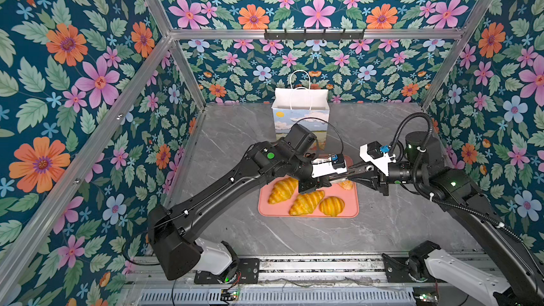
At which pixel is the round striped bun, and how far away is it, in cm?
(332, 205), 84.5 cm
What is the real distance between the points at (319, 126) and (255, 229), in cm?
44.7
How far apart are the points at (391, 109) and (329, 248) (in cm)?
74.6
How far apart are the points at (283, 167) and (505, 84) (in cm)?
80.5
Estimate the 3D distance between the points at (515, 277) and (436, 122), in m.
0.870
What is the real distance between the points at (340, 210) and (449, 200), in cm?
44.2
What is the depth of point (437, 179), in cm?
49.8
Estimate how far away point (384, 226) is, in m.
0.851
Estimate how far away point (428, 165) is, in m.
0.510
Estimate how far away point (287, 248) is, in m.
0.807
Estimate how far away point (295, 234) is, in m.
0.836
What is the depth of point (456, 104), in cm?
103.3
